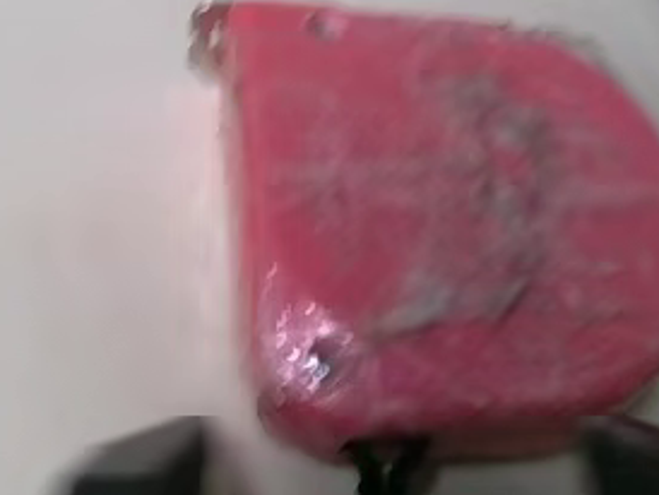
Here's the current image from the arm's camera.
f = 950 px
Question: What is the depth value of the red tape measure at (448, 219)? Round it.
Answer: 11 centimeters

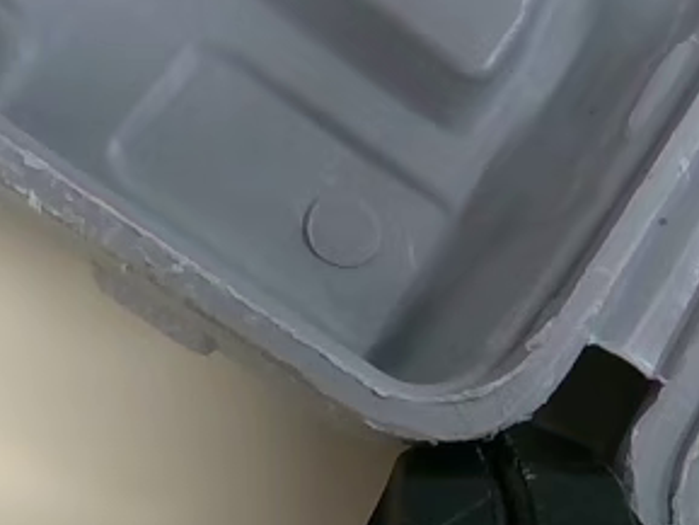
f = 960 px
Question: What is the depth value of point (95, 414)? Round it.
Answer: 9 centimeters

